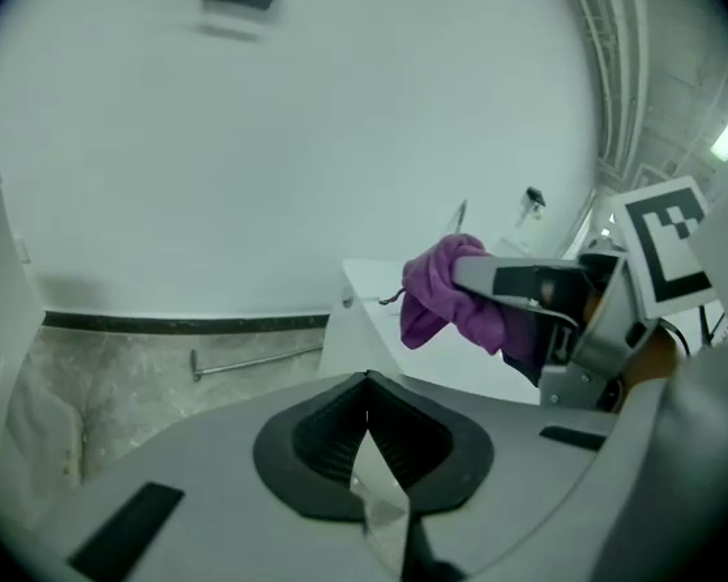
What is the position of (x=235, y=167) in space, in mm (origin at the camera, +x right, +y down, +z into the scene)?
(-334, -313, 398)

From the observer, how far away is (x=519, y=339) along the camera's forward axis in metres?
0.128

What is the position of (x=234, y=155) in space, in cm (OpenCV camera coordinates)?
(-33.0, -33.5, 37.7)

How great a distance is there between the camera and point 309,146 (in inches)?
17.54

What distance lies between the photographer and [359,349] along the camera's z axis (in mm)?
434

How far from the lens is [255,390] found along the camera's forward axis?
2.027 feet

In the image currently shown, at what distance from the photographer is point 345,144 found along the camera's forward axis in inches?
18.83

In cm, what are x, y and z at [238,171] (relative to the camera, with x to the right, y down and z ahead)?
(-33.0, -30.6, 40.8)

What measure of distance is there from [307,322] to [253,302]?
0.277 meters

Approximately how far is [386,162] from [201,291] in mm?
774

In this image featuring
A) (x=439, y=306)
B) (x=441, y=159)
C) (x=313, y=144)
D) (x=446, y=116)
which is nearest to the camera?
(x=439, y=306)

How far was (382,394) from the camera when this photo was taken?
0.094 metres

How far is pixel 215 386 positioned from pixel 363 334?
1.920ft

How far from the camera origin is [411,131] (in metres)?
0.522

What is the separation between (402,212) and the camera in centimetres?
73.8

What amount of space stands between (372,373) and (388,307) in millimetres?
314

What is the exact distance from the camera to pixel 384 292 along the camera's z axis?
17.58 inches

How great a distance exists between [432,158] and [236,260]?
2.576 ft

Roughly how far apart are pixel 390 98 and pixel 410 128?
0.121 m

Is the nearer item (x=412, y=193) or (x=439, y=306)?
(x=439, y=306)

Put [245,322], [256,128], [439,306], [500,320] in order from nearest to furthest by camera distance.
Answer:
[500,320]
[439,306]
[256,128]
[245,322]

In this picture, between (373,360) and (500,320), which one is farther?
(373,360)

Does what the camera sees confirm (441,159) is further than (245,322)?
No
